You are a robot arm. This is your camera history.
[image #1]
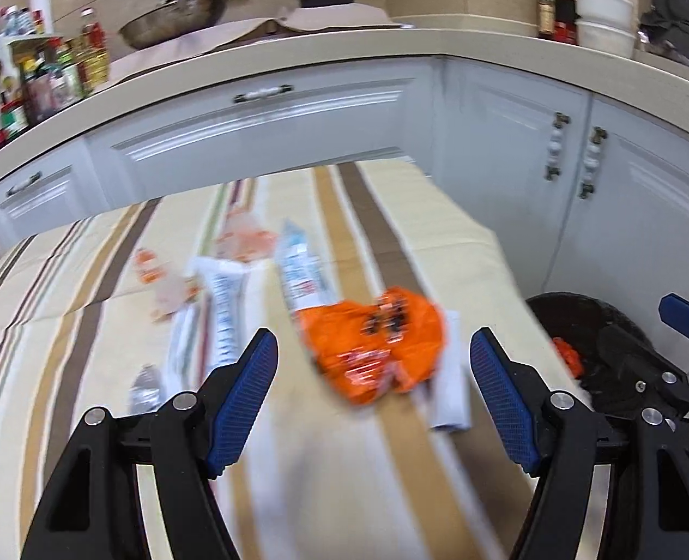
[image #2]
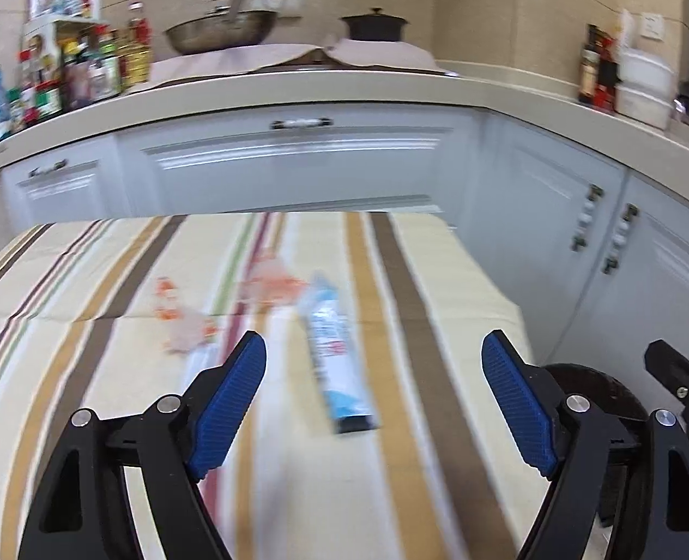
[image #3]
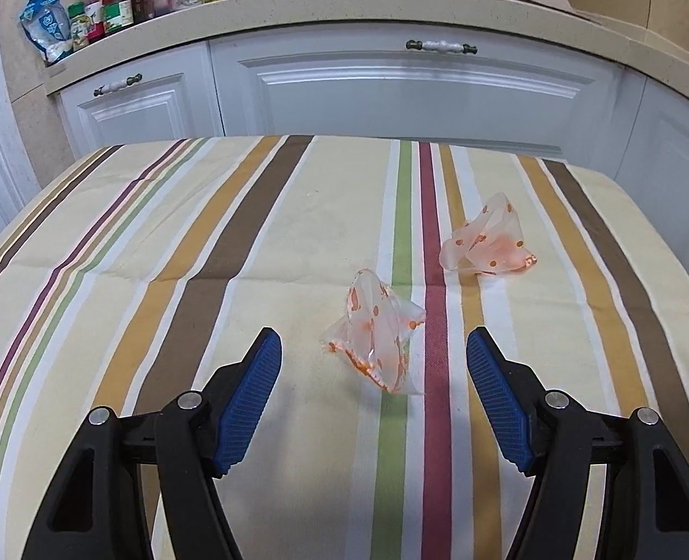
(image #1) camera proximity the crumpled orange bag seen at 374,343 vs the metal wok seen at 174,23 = the crumpled orange bag
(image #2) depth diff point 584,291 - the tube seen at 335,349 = 0.257 m
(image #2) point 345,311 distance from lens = 0.290 m
